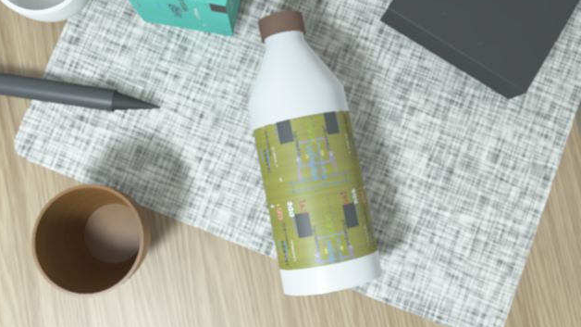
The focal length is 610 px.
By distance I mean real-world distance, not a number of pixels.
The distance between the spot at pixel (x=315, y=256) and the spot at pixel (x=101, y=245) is 15cm.
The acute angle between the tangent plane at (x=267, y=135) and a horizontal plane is 48°.
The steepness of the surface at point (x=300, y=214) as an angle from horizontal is 25°.
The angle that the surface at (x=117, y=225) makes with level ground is 0°.
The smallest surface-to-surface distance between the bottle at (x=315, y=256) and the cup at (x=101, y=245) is 7cm.
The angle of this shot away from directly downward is 3°.
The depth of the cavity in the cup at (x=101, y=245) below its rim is 6cm.
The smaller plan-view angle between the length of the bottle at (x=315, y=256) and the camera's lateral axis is 79°.
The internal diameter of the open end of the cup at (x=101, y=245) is 6cm.
